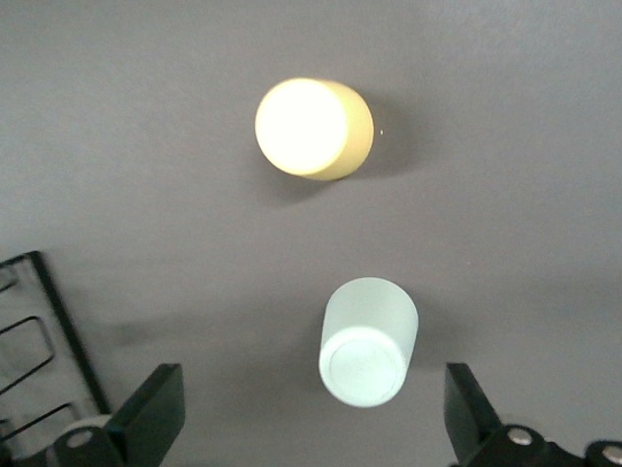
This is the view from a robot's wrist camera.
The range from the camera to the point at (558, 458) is 10.1 cm.
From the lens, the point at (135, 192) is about 38.4 cm away.
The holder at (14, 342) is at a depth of 43.6 cm.
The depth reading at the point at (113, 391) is 42.7 cm.
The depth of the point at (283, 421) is 40.2 cm.
